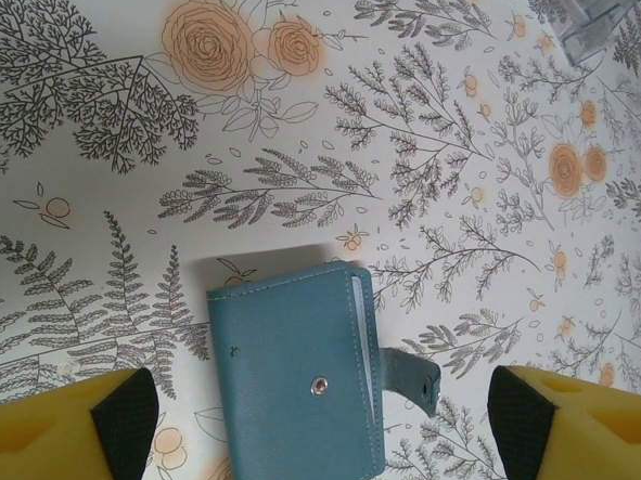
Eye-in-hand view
- camera-to-pixel 167,146 distance: 0.17 m
- pixel 109,82/pixel 387,468 farther from lens: pixel 387,468
- pixel 282,150 z distance from camera: 0.20 m
- pixel 421,279 to pixel 109,82 straight line: 0.18 m
- sensor-to-pixel 439,118 distance: 0.24 m
